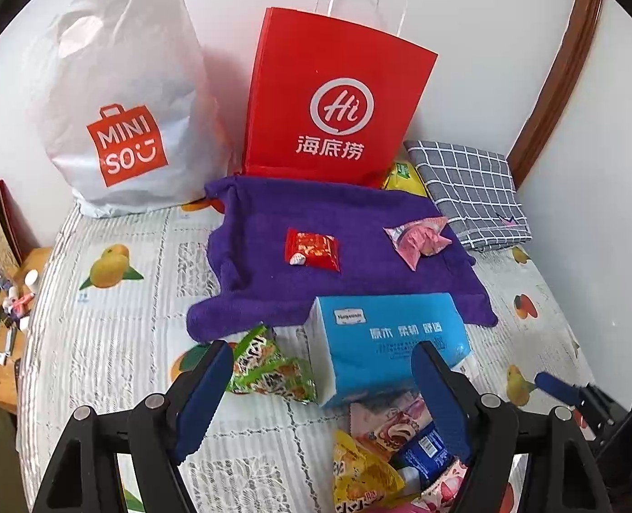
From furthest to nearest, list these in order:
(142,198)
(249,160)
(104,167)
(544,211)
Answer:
(544,211) → (249,160) → (142,198) → (104,167)

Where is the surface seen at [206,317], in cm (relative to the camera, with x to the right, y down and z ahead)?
(-9.8, 5.4, 23.2)

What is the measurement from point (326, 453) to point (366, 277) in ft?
0.688

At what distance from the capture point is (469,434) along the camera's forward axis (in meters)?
0.058

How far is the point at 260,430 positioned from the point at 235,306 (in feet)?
0.368

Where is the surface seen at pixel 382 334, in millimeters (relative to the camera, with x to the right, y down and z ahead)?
(56, 66, 226)

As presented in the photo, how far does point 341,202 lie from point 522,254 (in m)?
0.441

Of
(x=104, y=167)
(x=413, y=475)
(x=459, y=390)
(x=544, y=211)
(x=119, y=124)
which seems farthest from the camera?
(x=544, y=211)

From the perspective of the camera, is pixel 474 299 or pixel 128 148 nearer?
pixel 128 148

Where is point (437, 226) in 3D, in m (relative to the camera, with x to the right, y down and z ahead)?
(0.168, -0.043, 0.360)

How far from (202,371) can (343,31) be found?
344 mm

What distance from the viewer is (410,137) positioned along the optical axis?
505mm

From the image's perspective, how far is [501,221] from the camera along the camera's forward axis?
499 millimetres

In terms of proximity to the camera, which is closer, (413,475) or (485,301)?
(413,475)

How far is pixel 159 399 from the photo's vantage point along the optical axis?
67mm

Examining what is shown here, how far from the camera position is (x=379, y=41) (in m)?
0.257

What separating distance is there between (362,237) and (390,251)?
0.045 m

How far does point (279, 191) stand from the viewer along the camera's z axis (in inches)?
15.28

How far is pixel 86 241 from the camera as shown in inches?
10.92

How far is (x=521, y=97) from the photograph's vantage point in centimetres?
46.3

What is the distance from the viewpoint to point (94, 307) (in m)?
0.229

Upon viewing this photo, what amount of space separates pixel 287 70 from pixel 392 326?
29.8cm

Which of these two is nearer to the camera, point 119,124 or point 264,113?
point 119,124
